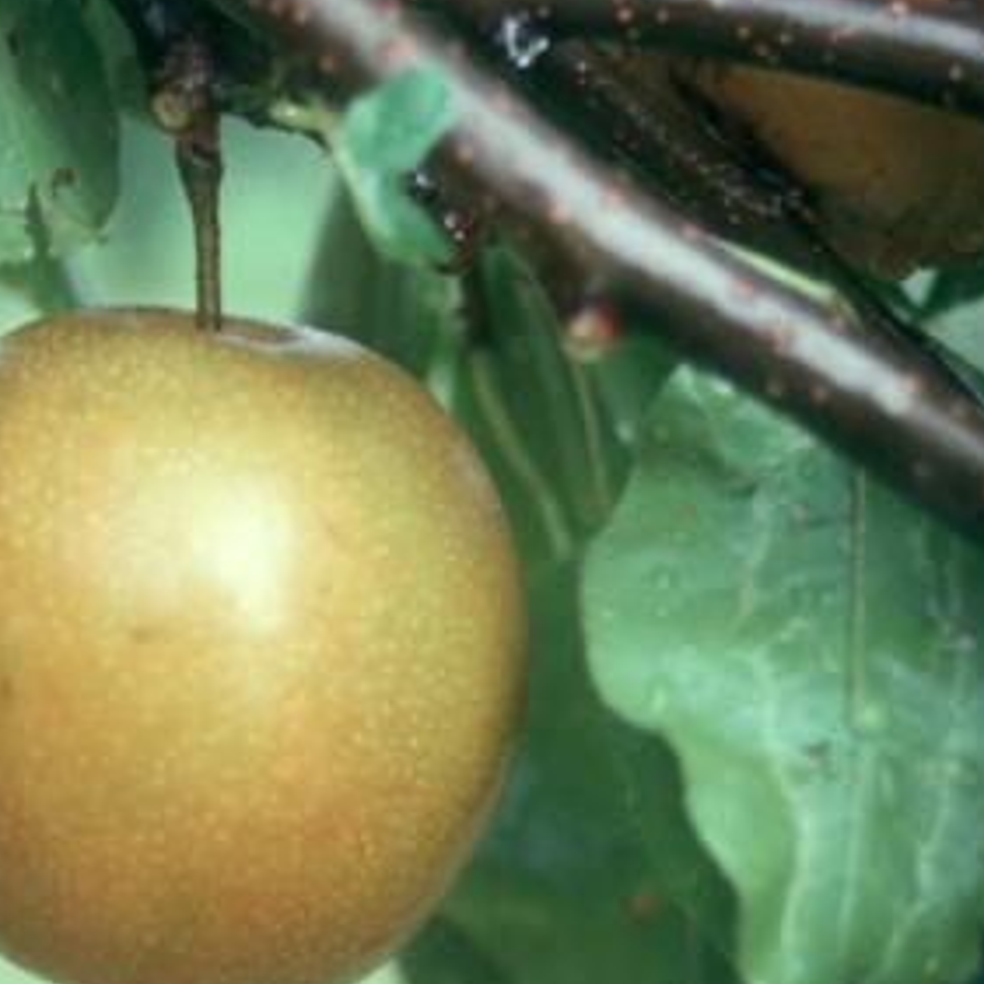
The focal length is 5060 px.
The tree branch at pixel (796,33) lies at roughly fifty-five centimetres from the camera.
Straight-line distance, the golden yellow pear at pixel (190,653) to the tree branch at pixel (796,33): ten centimetres.
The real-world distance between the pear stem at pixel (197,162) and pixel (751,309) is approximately eleven centimetres.
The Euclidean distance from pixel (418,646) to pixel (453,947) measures thirteen centimetres.
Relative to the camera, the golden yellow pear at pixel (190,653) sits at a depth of fifty-seven centimetres.
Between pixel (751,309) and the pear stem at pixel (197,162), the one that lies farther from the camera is the pear stem at pixel (197,162).
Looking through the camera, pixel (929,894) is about fifty-three centimetres away.
